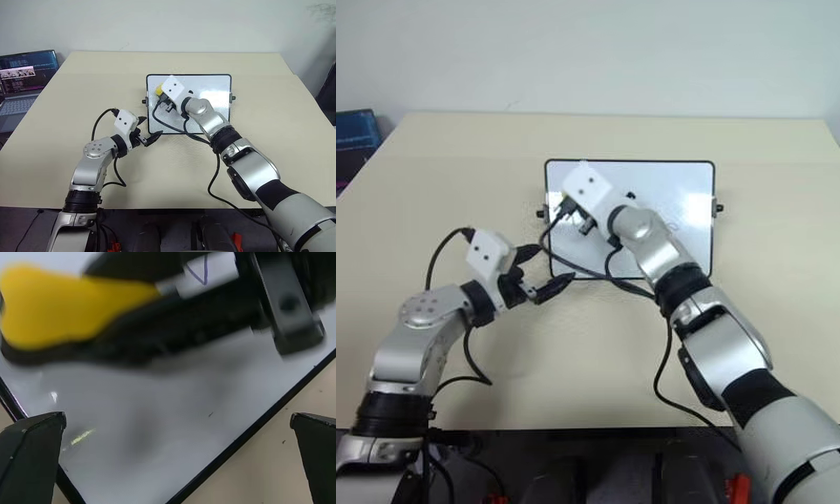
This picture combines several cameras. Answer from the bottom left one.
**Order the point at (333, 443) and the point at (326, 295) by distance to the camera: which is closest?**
the point at (333, 443)

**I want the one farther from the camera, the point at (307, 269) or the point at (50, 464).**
the point at (307, 269)

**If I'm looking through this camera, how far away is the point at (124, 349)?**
about 5.2 inches

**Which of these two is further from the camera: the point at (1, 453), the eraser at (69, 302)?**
the eraser at (69, 302)

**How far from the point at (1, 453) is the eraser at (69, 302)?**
about 3.3 inches

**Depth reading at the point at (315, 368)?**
about 8.0 inches

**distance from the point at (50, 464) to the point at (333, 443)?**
about 2.9 inches

